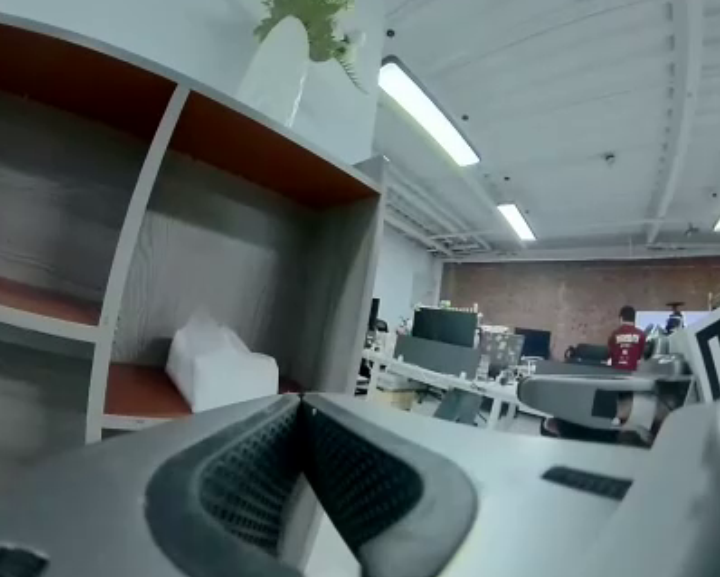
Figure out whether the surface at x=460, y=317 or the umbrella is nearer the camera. not in view
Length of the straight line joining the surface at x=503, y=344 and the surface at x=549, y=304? approx. 2.81 m
